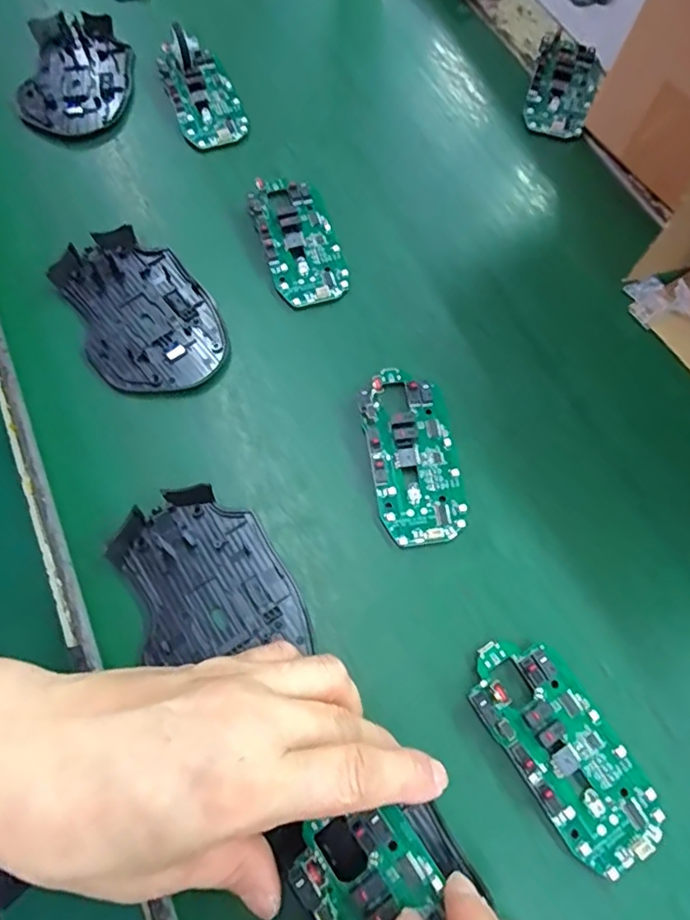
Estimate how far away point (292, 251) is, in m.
0.35
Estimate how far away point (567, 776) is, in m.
0.24
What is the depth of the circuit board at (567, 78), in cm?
40.8
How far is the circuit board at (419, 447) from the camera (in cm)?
30.2
